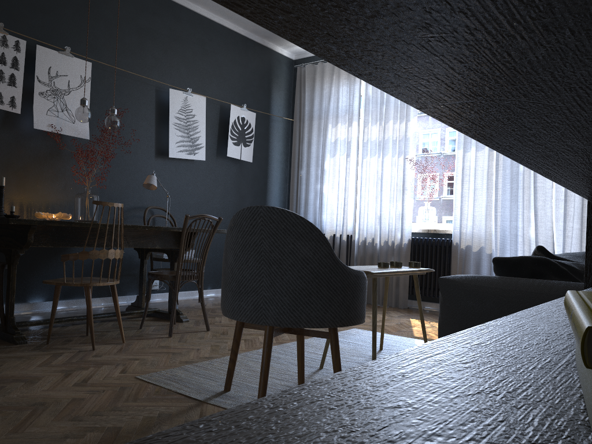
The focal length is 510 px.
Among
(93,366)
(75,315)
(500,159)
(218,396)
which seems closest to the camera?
(218,396)

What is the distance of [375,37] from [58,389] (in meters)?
2.31

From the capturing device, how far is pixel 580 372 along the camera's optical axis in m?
0.30

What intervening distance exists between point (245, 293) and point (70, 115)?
116 inches

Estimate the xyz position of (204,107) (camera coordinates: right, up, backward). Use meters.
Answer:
(-0.94, 1.26, -5.27)

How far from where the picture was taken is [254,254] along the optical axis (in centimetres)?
196

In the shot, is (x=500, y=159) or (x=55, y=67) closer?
(x=55, y=67)

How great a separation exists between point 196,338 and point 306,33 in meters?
3.25

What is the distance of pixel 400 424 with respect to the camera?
0.25m

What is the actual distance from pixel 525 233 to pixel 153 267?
3.44m

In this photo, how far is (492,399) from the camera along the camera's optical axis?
296mm

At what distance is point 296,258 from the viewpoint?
1.92 meters

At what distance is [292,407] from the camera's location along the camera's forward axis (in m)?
0.27

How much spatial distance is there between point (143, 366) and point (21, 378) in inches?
21.7

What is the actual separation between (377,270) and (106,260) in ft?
9.38

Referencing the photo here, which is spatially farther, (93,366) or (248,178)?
(248,178)

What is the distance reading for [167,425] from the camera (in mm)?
1838

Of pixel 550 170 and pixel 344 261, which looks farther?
pixel 344 261

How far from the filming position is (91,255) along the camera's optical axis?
115 inches

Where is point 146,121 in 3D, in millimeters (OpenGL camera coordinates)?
(-1408, 1027, -4828)

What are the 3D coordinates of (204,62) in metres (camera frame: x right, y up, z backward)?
(-0.96, 1.76, -5.37)

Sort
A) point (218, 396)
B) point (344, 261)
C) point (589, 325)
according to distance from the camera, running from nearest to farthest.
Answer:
point (589, 325)
point (218, 396)
point (344, 261)

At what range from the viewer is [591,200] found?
1.15m
